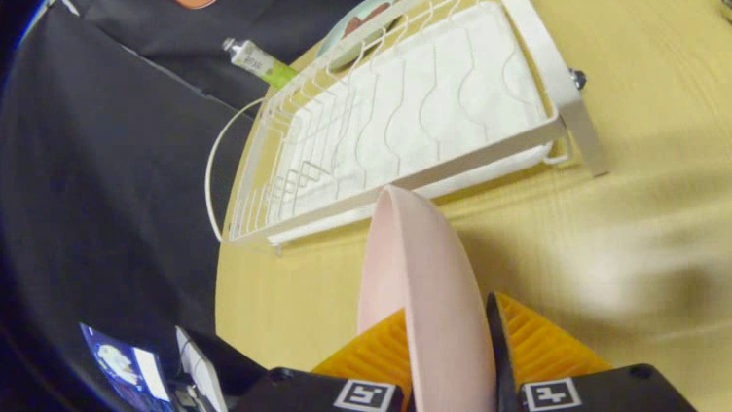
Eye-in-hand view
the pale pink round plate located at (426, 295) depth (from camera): 96 millimetres
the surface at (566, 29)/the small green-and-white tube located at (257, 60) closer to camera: the surface at (566, 29)
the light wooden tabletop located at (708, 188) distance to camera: 95 millimetres
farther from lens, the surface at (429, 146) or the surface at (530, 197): the surface at (429, 146)
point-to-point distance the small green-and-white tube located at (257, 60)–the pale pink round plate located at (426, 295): 617 millimetres
